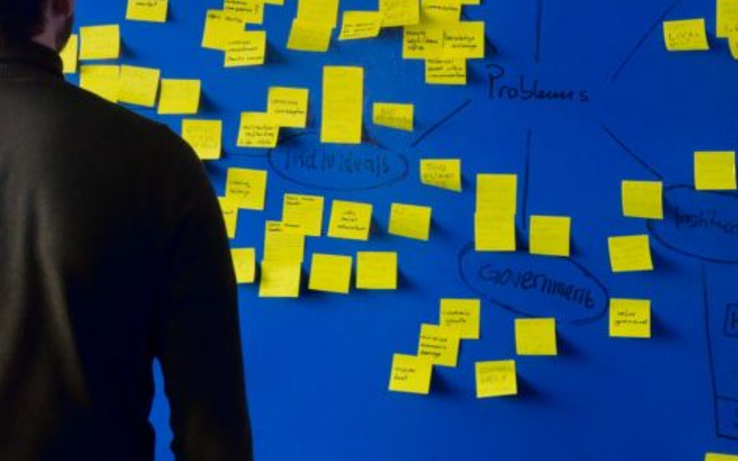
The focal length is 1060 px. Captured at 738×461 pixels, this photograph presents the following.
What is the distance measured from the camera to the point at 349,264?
2.25 m

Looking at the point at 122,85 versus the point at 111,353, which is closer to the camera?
the point at 111,353

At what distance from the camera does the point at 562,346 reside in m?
2.20

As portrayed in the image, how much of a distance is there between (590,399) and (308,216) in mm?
695

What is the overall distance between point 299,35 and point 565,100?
57 cm

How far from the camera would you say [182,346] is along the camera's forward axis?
1.16 metres

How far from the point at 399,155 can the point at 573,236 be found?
393 millimetres

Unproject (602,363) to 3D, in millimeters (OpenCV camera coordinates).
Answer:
(477, 271, 2186)

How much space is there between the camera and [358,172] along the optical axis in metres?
2.24

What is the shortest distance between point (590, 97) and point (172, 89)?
2.89 feet

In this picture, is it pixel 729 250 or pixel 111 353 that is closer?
pixel 111 353

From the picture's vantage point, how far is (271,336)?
229cm

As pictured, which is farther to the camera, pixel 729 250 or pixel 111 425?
pixel 729 250

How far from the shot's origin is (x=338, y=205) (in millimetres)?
2247

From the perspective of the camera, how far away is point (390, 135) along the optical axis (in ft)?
7.30

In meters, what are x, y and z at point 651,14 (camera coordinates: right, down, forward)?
(0.56, -0.43, 2.14)

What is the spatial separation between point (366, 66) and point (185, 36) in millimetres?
401

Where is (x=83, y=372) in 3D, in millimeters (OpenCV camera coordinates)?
(-294, 146, 1087)

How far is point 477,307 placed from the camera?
7.27 feet

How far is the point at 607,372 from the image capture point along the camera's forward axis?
2186 millimetres

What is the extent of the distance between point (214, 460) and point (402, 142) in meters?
1.15
